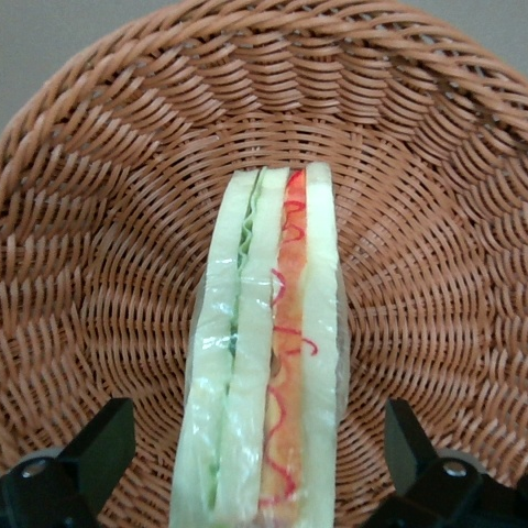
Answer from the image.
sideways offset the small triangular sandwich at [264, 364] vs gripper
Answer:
0.002 m to the right
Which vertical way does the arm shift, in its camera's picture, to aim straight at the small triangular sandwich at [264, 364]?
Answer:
Up
